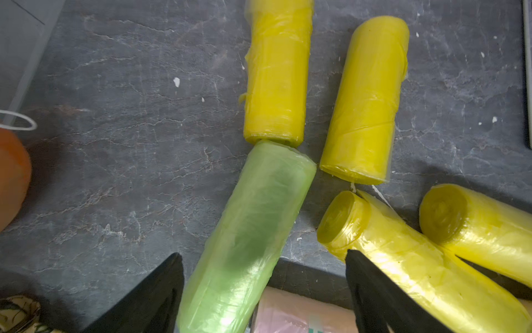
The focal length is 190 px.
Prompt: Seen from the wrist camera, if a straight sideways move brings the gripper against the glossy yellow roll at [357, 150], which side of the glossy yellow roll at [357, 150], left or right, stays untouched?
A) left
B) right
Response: B

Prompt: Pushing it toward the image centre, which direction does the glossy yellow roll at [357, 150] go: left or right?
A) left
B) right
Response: A

